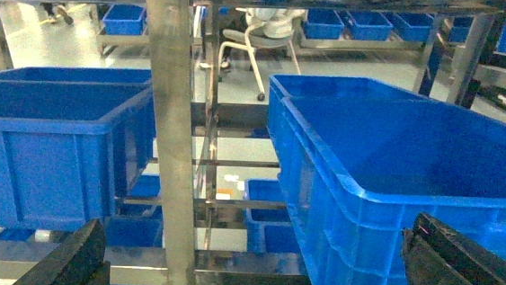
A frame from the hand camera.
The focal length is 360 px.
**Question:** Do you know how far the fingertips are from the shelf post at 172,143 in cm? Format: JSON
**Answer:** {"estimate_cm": 29.6}

